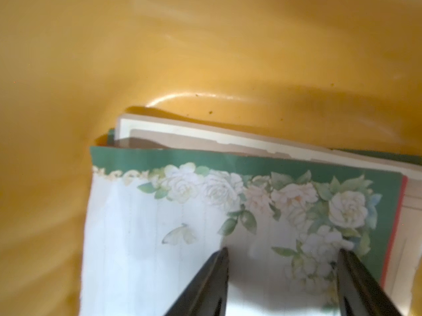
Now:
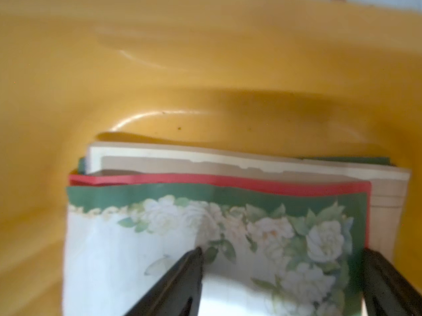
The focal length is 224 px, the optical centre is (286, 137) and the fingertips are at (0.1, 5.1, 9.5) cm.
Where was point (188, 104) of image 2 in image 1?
[221, 89]
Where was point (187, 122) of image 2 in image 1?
[219, 107]
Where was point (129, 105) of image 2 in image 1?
[163, 84]
